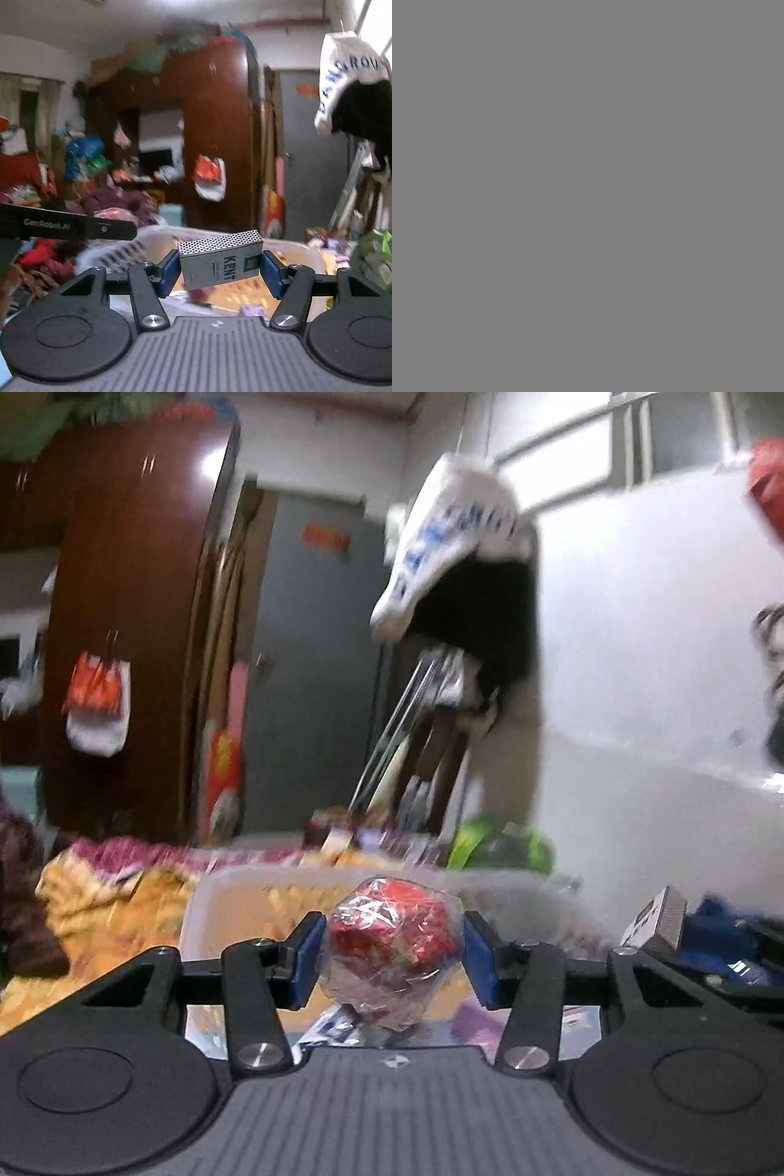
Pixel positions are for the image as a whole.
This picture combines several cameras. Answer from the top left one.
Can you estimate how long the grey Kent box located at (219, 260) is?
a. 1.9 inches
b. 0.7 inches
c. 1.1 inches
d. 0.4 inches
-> a. 1.9 inches
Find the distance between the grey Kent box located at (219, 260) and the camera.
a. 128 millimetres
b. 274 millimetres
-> a. 128 millimetres
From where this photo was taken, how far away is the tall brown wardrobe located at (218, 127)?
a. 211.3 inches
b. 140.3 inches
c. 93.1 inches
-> c. 93.1 inches
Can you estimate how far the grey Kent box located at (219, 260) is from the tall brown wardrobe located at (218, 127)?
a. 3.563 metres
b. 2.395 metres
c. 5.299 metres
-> b. 2.395 metres
